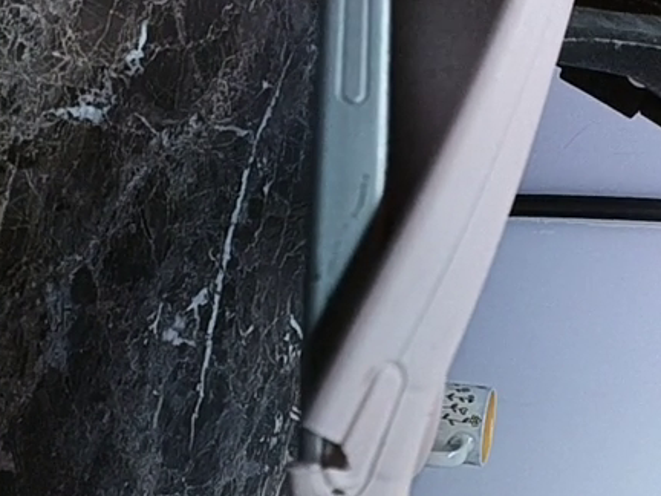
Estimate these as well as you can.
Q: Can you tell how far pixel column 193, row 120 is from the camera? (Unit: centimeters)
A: 28.1 centimeters, roughly.
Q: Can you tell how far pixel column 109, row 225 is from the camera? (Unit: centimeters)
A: 22.9 centimeters, roughly.
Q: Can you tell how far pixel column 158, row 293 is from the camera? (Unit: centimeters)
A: 25.9 centimeters, roughly.
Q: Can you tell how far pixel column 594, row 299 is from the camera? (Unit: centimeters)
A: 75.8 centimeters, roughly.
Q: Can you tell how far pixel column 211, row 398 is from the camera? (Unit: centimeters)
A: 29.8 centimeters, roughly.
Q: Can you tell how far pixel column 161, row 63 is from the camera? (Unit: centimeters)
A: 25.5 centimeters, roughly.
